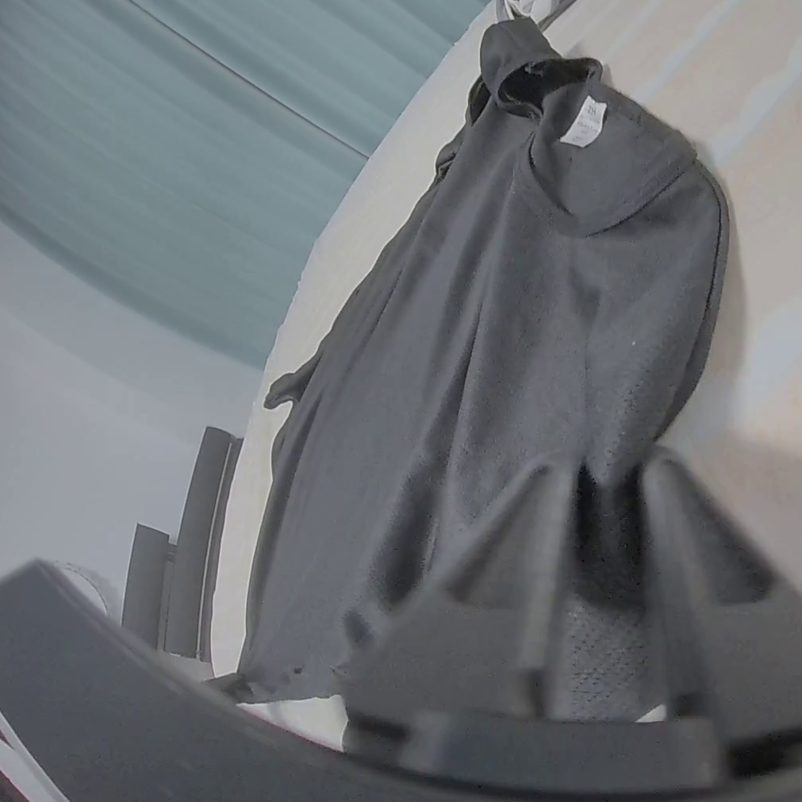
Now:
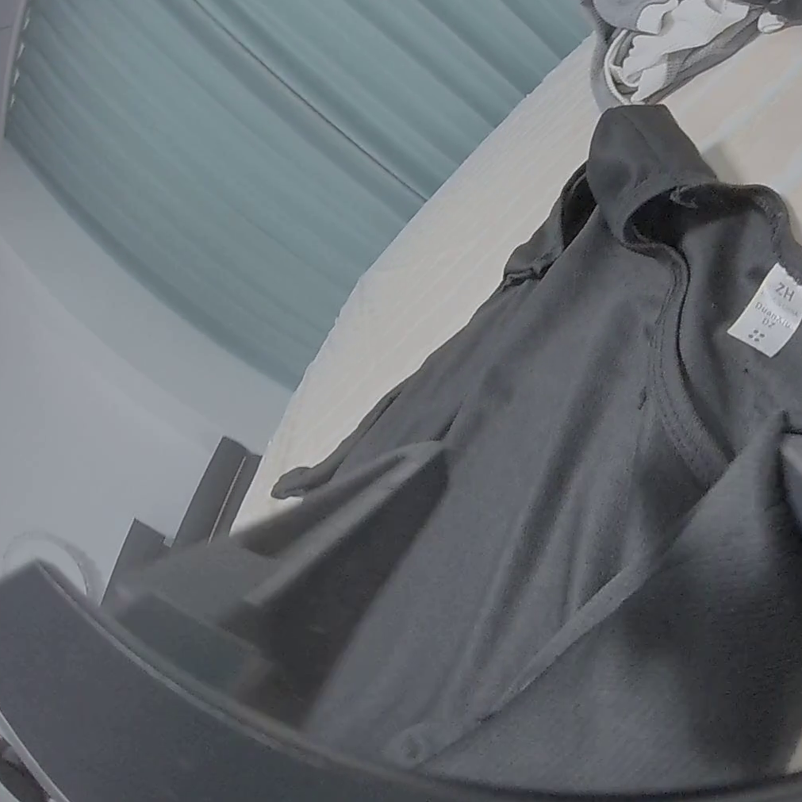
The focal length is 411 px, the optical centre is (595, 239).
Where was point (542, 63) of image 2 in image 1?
[467, 12]
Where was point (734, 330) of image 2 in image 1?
[564, 139]
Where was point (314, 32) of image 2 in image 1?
[244, 11]
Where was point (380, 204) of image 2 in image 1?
[330, 171]
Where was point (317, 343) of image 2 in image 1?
[286, 318]
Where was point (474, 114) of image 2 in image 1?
[408, 70]
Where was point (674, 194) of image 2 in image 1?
[528, 67]
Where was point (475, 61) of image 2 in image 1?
[404, 18]
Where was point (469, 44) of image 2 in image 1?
[396, 2]
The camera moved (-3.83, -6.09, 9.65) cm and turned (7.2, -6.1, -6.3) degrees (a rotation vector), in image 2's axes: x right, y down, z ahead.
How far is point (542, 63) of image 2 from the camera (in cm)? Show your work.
Match in image 1: (467, 12)
Lens distortion: too large to triangulate
Estimated depth ≈ 144.3 cm
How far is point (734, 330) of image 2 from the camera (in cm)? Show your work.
Match in image 1: (564, 139)
Lens distortion: small
With the camera's turn undone = (564, 139) rotated by (-7.2, 6.1, 6.3) degrees = (616, 192)
Parallax in y = 192 − 330 = -138 px
Pixels from centre = 192 − 239 = -47 px
Depth = (focal length × move down − pixels from centre × move ahead) / parallax = (411 × (-6.09) − (-47) × 9.65) / (-138) = (-2502.99 − (-453.55)) / (-138) = -2049.44 / (-138) = 14.9 cm
